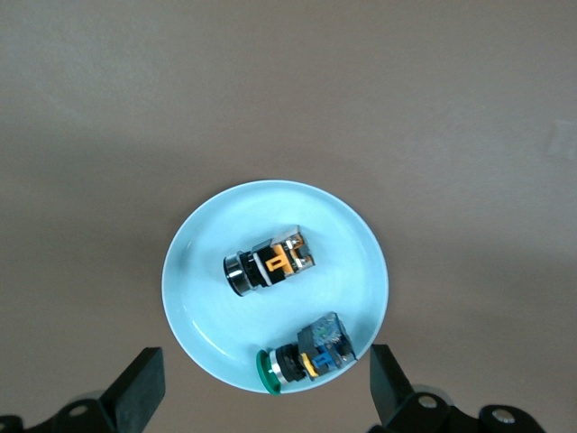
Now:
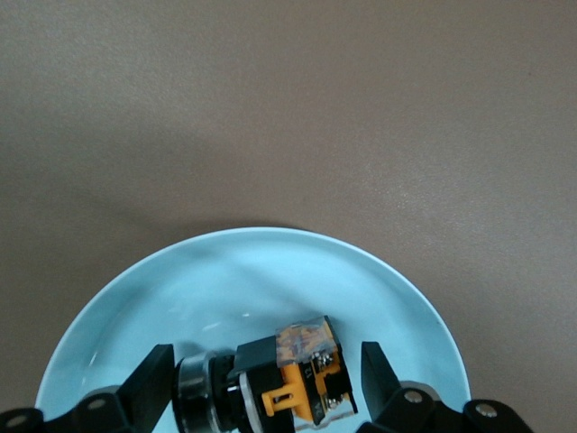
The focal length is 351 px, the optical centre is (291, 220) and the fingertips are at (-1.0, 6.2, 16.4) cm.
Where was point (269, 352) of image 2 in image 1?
[267, 243]
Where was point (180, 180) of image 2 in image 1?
[207, 166]
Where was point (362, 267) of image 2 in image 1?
[313, 195]
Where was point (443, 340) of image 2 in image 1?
[362, 228]
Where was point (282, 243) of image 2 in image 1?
[269, 189]
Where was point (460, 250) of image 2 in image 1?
[370, 176]
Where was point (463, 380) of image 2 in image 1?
[378, 250]
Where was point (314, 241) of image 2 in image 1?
[283, 184]
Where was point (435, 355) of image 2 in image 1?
[361, 237]
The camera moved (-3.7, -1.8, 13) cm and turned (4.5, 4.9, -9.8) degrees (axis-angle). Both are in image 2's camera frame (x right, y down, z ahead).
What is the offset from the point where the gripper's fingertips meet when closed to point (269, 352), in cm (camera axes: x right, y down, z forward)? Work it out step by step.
In image 1: (267, 243)
Lens distortion: small
Corrected for the turn = (267, 243) rotated by (-4.5, -4.9, 9.8) degrees = (230, 264)
Disparity in y = 264 − 352 = -88 px
Pixels from centre = 264 − 220 = 44 px
Depth = (focal length × move down − pixels from centre × move ahead) / disparity = (351 × (-1.8) − 44 × 13) / (-88) = (-631.8 − 572) / (-88) = -1203.8 / (-88) = 13.7 cm
Right of the camera = (x − centre x) × depth / focal length = (269 − 291) × 13.7 / 351 = -0.9 cm
Down from the camera = (y − centre y) × depth / focal length = (352 − 220) × 13.7 / 351 = 5.2 cm
From the fingertips = (right, down, depth) − fingertips = (-0.9, 5.2, 13.7) − (-1.0, 6.2, 16.4) = (0.1, -1.0, -2.7) cm
Between the fingers? maybe
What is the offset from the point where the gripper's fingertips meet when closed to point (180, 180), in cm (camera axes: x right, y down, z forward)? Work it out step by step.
In image 1: (207, 166)
Lens distortion: small
Corrected for the turn = (207, 166) rotated by (-4.5, -4.9, 9.8) degrees = (184, 177)
Disparity in x = 184 − 180 = 4 px, too small to triangulate
Depth by eye ≈ 15.5 cm
Right of the camera = (x − centre x) × depth / focal length = (180 − 291) × 15.5 / 351 = -4.9 cm
Down from the camera = (y − centre y) × depth / focal length = (180 − 220) × 15.5 / 351 = -1.8 cm
From the fingertips = (right, down, depth) − fingertips = (-4.9, -1.8, 15.5) − (-1.0, 6.2, 16.4) = (-3.9, -8.0, -0.9) cm
Between the fingers? no
